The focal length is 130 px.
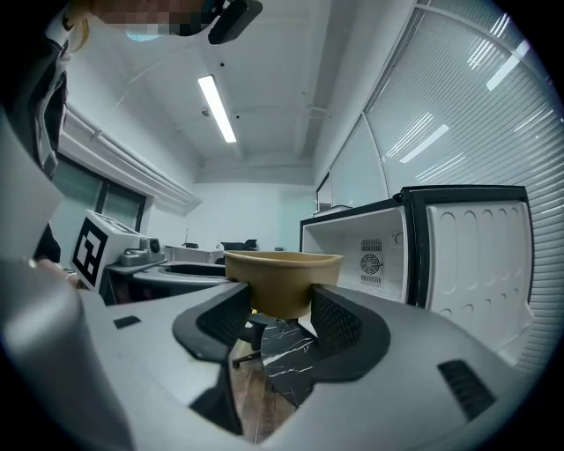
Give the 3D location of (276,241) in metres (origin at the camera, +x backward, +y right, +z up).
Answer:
(-2.789, -0.133, -0.441)

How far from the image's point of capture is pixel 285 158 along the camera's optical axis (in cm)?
326.0

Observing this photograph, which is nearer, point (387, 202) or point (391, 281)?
point (387, 202)

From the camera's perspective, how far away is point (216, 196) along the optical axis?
298.4 centimetres

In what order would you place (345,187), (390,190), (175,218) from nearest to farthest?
(390,190) → (345,187) → (175,218)

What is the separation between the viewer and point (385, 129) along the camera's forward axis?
76.0 centimetres

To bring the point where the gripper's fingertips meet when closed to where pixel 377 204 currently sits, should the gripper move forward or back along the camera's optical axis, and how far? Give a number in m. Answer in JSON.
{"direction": "forward", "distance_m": 0.182}

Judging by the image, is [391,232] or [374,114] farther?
[374,114]

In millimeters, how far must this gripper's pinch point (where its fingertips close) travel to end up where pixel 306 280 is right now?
28

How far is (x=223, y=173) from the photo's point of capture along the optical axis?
10.281 feet

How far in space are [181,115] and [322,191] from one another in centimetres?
334.8

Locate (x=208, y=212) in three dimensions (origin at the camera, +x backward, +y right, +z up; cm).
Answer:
(-289.0, -174.1, 19.4)

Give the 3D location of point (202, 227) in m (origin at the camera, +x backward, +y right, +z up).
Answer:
(-2.803, -1.855, -0.156)

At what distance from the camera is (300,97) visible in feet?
5.74

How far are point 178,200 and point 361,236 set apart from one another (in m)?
3.53

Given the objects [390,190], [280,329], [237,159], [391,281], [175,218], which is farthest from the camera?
[237,159]

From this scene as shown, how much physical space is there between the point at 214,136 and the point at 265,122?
1.22 m

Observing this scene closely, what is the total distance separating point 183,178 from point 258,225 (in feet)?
6.98

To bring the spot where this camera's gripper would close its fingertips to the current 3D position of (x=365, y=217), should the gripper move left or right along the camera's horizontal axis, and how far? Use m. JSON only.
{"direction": "right", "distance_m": 0.230}

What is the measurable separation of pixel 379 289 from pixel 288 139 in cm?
327.7

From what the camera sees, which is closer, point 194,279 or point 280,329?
point 194,279

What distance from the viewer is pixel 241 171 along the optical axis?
3.15 metres

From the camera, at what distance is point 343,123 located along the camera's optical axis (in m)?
1.45

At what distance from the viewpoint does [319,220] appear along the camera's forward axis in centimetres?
47.6

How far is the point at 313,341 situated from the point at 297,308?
1.695ft

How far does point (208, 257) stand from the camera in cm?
236.5

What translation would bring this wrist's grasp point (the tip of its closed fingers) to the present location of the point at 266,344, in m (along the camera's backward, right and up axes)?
(-0.279, -0.052, -0.406)
